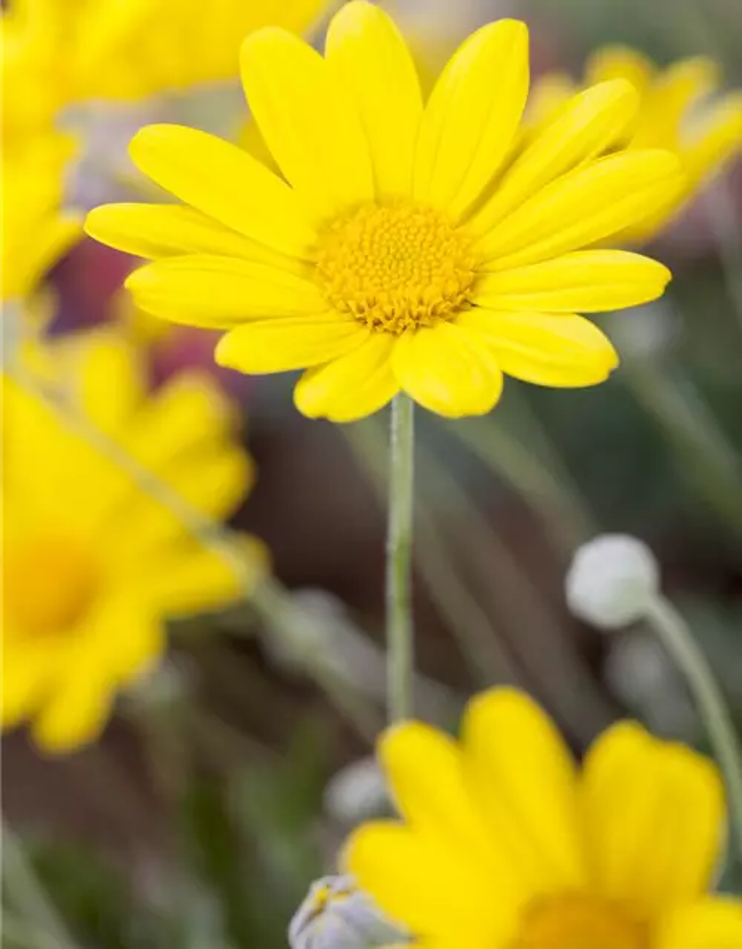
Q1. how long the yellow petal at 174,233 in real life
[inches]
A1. Approx. 0.7 inches.

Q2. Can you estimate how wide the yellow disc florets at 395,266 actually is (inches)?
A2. Approx. 0.5 inches.

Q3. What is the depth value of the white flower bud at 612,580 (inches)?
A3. Approx. 7.1 inches.

